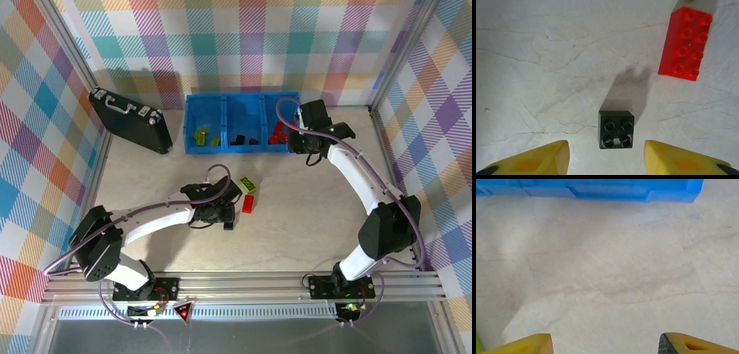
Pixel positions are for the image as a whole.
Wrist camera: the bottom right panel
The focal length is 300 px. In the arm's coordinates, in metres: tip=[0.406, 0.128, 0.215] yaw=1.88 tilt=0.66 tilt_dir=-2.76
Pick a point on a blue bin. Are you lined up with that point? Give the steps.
Blue bin: at (590, 182)
Where the gripper would land if it went straight down: (618, 315)
Error right in the picture ≈ -0.020 m
Error up in the picture ≈ 0.114 m
Picture right, in the arm's axes = (cos(yaw), sin(yaw)) = (cos(1.88), sin(1.88)) = (-0.304, 0.953)
Picture up, in the arm's axes = (-sin(yaw), cos(yaw)) = (-0.953, -0.304)
Move = error right · picture right + error up · picture up = -0.020 · (-0.304, 0.953) + 0.114 · (-0.953, -0.304) = (-0.103, -0.054) m
Goal = tip + move = (0.406, 0.128) + (-0.103, -0.054) = (0.303, 0.074) m
Length of the move = √((-0.103)² + (-0.054)²) = 0.116 m
Lined up (within 0.02 m)? 0.116 ≥ 0.02, so no
